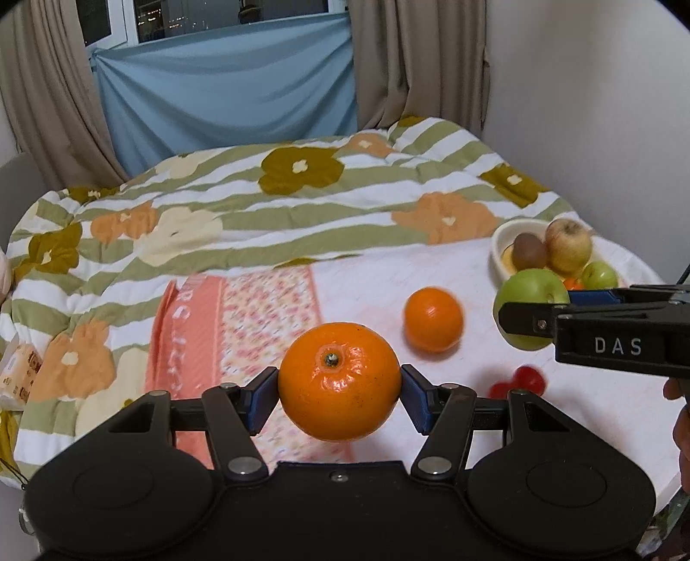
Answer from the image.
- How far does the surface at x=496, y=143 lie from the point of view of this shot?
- Roughly 128.6 cm from the viewpoint.
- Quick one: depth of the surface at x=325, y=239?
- That's 73.2 cm.
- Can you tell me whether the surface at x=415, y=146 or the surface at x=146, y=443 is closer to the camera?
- The surface at x=146, y=443 is closer to the camera.
